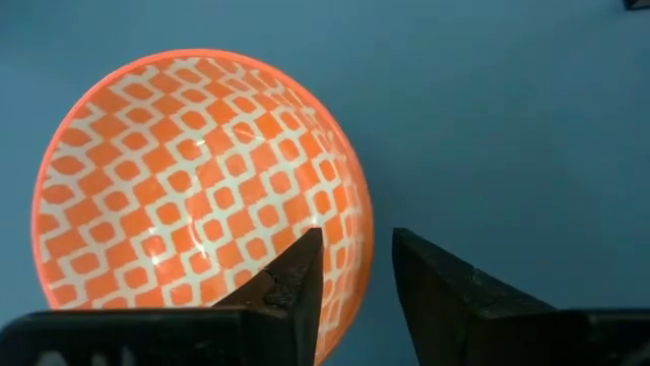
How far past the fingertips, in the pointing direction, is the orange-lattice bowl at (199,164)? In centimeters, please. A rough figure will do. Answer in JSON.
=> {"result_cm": 4}
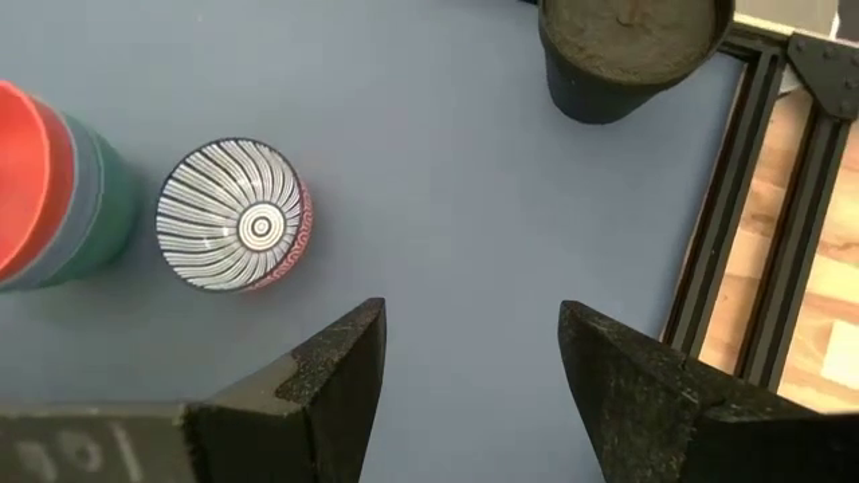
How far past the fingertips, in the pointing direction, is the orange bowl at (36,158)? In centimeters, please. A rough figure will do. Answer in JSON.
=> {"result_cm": 21}
